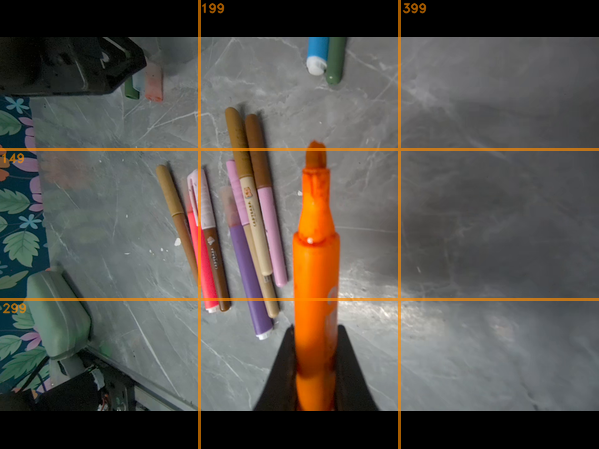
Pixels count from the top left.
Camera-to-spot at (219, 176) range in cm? 21.3
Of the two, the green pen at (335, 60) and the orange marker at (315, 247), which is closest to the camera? orange marker
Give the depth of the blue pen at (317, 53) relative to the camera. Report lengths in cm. 14.4
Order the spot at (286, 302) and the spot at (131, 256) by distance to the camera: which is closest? spot at (286, 302)
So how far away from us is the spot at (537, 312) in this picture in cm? 11.3
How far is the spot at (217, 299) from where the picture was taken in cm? 21.5
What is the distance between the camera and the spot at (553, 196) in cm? 10.7
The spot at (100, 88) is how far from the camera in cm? 15.2
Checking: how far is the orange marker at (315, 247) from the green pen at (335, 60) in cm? 13.9
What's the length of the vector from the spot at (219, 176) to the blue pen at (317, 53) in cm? 13.7
